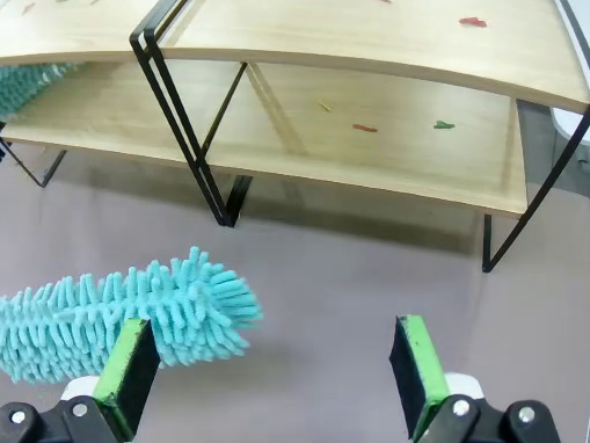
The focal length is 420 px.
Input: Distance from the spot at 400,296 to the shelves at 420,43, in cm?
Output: The distance is about 35.6 cm.
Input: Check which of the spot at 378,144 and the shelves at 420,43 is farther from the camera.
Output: Farther: the spot at 378,144
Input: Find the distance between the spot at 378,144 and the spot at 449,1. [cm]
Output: roughly 19.5 cm
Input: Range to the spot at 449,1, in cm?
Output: About 35.4 cm from the camera.
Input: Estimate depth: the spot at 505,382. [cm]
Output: About 49.3 cm from the camera.
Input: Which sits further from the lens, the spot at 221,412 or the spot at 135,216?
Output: Farther: the spot at 135,216
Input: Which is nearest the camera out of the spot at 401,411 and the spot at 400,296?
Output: The spot at 401,411 is nearer the lens.
